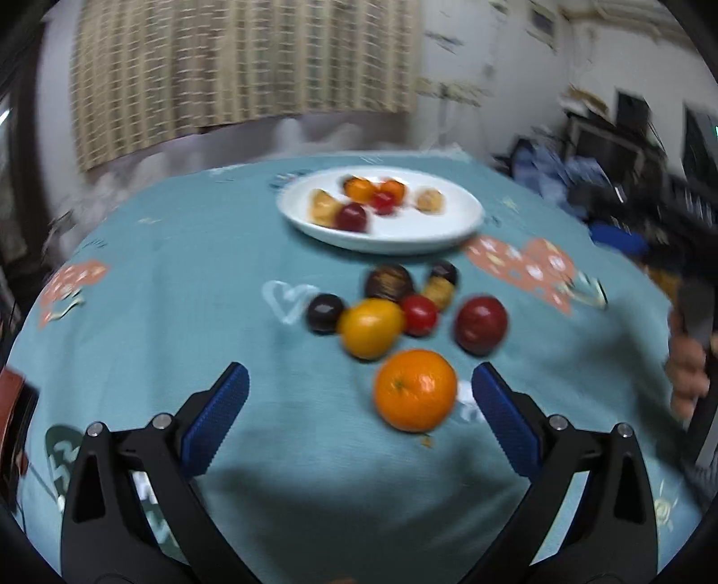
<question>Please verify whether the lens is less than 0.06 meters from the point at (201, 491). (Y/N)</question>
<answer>N</answer>
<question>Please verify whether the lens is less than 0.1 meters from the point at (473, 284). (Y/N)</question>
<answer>N</answer>
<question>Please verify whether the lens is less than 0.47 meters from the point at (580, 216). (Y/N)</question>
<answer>N</answer>
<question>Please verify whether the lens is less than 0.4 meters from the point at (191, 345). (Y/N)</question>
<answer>Y</answer>
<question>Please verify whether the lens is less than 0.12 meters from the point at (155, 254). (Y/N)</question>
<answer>N</answer>
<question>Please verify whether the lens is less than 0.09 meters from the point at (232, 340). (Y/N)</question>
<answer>N</answer>
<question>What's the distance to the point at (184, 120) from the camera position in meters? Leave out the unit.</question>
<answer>0.688</answer>
